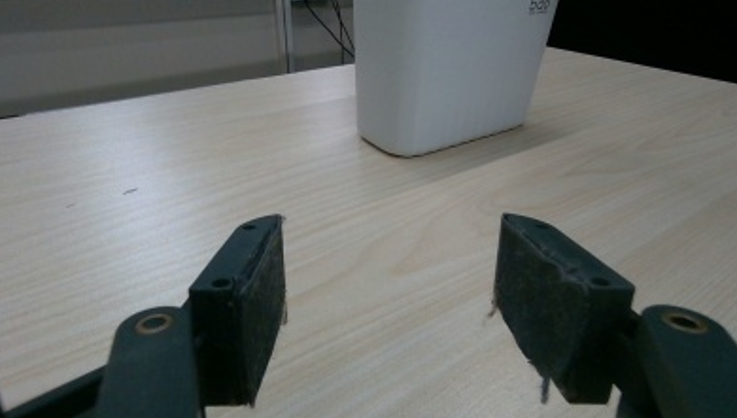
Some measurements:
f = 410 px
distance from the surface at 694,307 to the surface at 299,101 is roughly 34.2 cm
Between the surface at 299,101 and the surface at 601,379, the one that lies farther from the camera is the surface at 299,101.
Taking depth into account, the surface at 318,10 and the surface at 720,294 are 167.1 cm apart.
